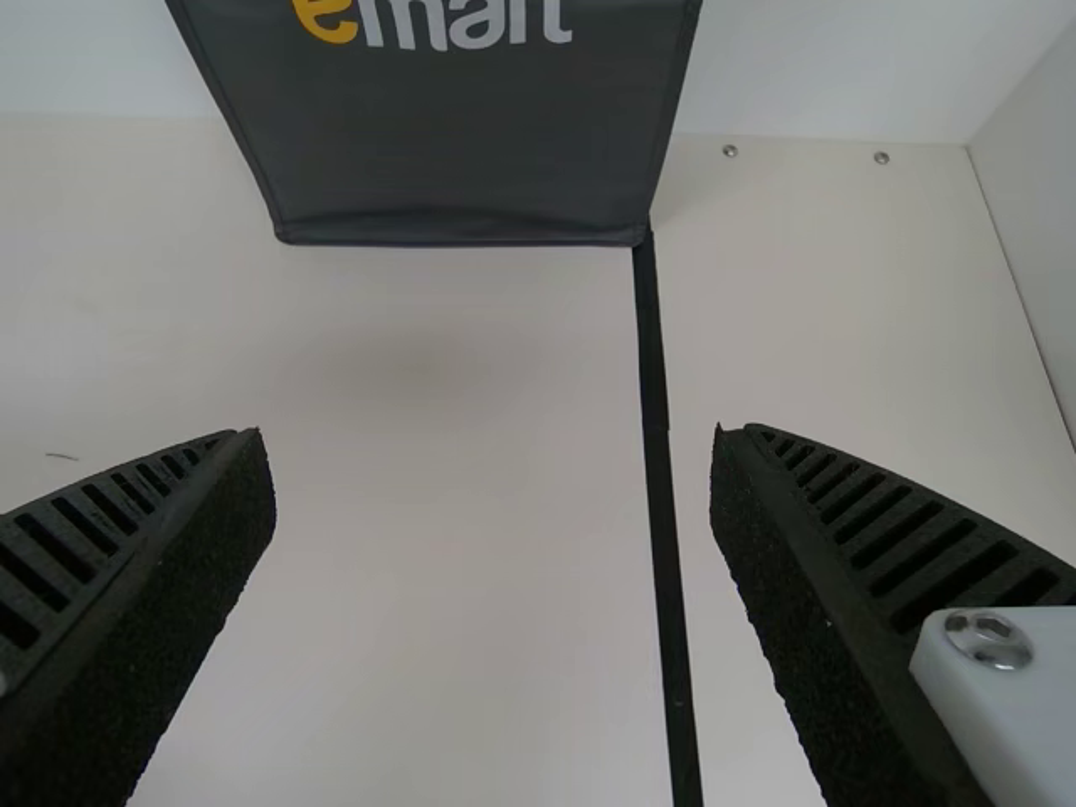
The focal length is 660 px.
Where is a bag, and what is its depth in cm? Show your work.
Position in the image: (394, 121)
Edges: (227, 122), (671, 122)
Span in pixels = 671 − 227 = 444 px
Actual span ≈ 29.0 cm
Depth = focal length × actual span / span in pixels = 660 × 29.0 / 444 = 43.1 cm
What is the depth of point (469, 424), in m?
0.467
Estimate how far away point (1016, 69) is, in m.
0.533
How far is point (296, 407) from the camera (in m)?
0.467
